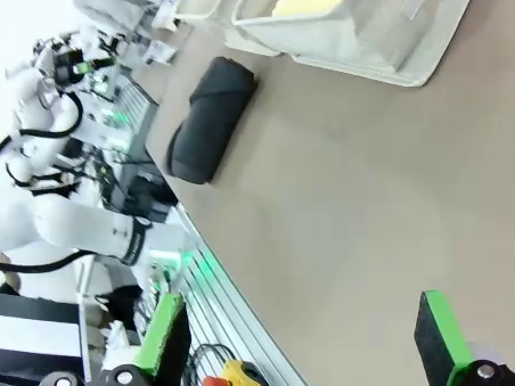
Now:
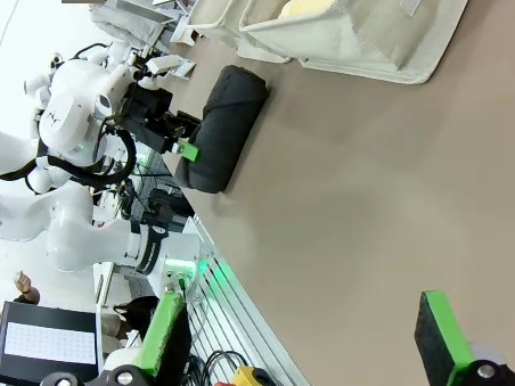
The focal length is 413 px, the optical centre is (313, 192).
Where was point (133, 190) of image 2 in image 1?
[114, 178]
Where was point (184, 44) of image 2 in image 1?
[165, 30]
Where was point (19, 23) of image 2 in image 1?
[0, 8]
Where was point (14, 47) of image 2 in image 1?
out of view
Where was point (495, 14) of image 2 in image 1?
[494, 20]
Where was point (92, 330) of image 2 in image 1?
[76, 322]
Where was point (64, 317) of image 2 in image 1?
[47, 308]
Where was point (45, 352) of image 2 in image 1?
[29, 344]
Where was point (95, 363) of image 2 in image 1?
[80, 356]
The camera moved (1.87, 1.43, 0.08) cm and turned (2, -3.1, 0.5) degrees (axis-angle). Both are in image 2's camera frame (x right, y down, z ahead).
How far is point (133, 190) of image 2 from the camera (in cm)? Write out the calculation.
In image 1: (114, 178)
Lens distortion: too large to triangulate
Estimated depth ≈ 203.3 cm
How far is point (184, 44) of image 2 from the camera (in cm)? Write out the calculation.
In image 1: (165, 30)
Lens distortion: too large to triangulate
Estimated depth ≈ 221.1 cm
